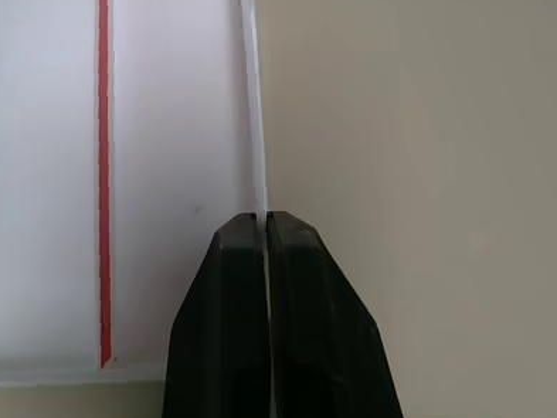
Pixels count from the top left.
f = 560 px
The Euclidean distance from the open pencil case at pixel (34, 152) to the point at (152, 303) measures 47mm.
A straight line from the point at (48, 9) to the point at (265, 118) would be 64mm long.
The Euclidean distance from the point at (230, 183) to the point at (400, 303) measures 47mm.
